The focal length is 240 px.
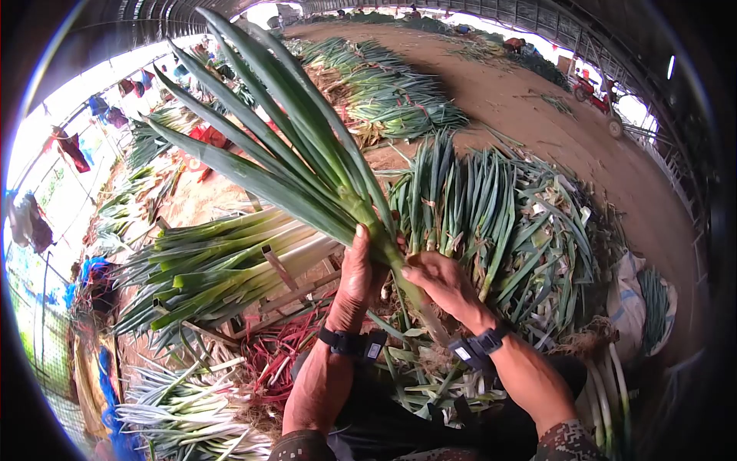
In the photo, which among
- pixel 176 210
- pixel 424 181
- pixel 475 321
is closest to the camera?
pixel 475 321

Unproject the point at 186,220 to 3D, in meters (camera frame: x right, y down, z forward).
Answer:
(-1.160, -0.057, 1.206)

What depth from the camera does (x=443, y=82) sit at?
2322 millimetres

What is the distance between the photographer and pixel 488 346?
0.269 metres

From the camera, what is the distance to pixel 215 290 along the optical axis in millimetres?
527

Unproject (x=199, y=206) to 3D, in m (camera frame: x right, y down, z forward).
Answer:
(-1.072, -0.145, 1.247)

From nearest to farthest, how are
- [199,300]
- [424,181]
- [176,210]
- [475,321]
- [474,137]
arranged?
1. [475,321]
2. [199,300]
3. [424,181]
4. [176,210]
5. [474,137]

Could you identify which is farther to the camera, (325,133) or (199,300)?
(199,300)

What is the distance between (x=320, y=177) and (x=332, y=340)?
0.238 m

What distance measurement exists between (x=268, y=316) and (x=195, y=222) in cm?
83.7

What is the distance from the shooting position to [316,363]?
305 mm

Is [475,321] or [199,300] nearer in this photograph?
[475,321]

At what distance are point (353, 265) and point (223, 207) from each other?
4.025 feet

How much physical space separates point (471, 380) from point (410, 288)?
1.807ft

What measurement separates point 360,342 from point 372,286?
9.1 cm

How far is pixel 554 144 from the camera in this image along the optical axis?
163.5 centimetres

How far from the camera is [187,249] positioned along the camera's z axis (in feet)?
1.904

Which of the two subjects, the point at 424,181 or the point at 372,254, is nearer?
the point at 372,254

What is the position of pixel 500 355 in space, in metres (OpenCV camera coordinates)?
(0.195, 0.182, 0.262)

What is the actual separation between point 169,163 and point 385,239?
7.362ft

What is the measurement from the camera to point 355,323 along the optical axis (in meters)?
0.340

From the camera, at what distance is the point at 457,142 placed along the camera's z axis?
1526 mm

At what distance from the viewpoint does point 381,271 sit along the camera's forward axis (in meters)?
0.368
